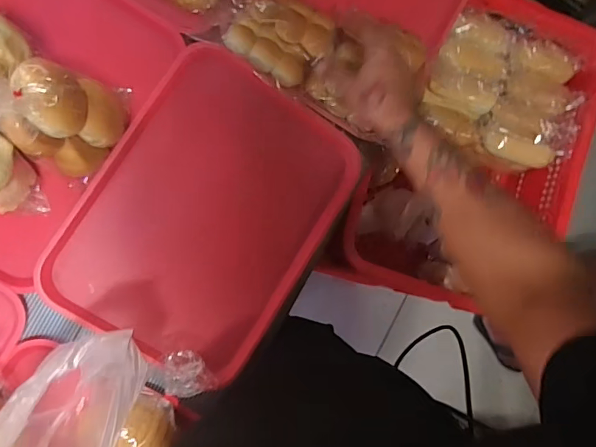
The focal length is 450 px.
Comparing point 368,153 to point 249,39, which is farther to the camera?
point 368,153

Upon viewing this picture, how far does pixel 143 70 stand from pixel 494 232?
0.532 metres

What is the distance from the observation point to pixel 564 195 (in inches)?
31.73

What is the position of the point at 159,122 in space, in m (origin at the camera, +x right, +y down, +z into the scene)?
(-0.189, -0.138, 0.607)

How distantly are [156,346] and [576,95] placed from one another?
2.678 feet

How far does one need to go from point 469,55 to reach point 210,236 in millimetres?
547

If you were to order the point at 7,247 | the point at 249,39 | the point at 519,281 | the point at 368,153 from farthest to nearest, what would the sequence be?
the point at 368,153 → the point at 249,39 → the point at 7,247 → the point at 519,281

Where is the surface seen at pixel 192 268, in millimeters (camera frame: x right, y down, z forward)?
(-152, 65, 637)

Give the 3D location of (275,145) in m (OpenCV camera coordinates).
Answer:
(-0.034, -0.115, 0.663)

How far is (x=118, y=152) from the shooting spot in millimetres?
584

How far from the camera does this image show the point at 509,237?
39.2 centimetres

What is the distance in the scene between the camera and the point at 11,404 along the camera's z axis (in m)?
0.410

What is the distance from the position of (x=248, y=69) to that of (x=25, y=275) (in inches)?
16.05

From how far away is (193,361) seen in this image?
1.889 ft

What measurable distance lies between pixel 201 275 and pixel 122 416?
234 mm

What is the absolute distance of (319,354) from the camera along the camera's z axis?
2.152 ft

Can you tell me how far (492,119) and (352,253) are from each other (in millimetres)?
378

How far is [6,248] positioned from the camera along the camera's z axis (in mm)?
570

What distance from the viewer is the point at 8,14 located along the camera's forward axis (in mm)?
590

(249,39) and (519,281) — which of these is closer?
(519,281)

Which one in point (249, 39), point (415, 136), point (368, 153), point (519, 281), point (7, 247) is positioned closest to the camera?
point (519, 281)

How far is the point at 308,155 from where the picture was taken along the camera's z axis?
2.208ft
